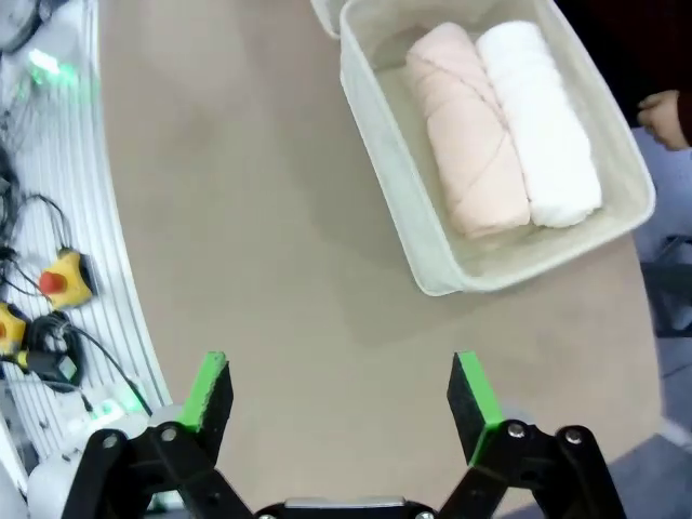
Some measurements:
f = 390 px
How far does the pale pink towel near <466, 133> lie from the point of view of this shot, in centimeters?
34.0 centimeters.
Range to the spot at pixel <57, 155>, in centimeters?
59.9 centimeters.
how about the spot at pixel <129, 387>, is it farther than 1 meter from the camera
Nope.
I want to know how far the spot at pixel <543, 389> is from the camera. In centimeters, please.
39.7 centimeters.
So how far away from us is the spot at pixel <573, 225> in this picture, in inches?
13.2 inches.
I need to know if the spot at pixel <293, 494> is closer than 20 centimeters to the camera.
Nope.
